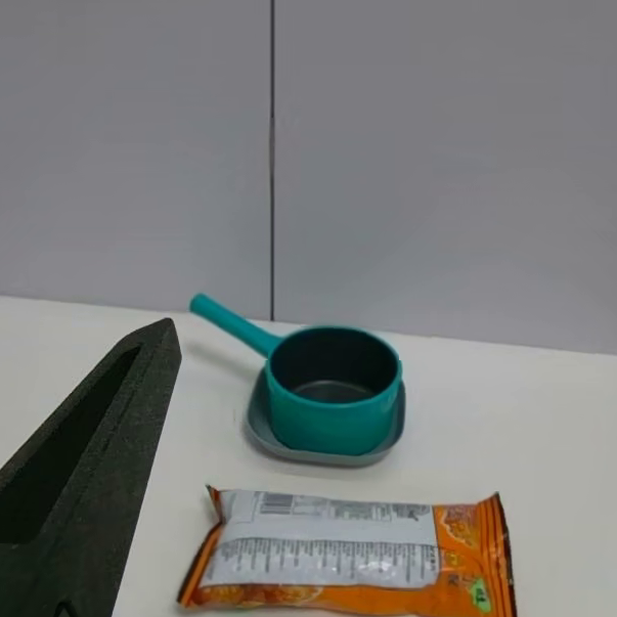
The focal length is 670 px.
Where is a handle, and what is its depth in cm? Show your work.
Location: (205, 305)
Opposite edges: (191, 300), (273, 348)
Size in the image = √((273 - 191)² + (348 - 300)²) = 95 px
Physical size ≈ 8.4 cm
Distance from the camera = focal length · physical size / size in the image = 670 · 8.4 / 95 = 59.2 cm
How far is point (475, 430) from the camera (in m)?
0.60
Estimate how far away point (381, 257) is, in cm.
64.8
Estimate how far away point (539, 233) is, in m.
0.62
